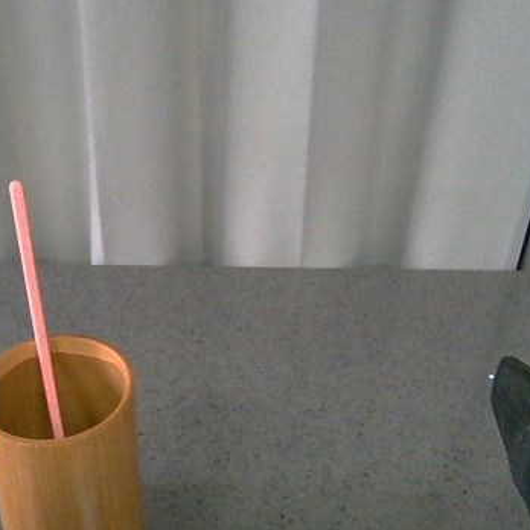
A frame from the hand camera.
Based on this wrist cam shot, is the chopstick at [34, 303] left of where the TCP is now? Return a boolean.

true

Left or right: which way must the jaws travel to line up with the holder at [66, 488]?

left

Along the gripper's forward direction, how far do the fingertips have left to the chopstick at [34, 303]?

around 196 mm

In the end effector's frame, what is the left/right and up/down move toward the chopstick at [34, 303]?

left 90 mm / down 131 mm

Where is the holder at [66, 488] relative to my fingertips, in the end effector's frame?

left 64 mm / down 181 mm / forward 115 mm

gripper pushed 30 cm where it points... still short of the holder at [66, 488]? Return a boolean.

false

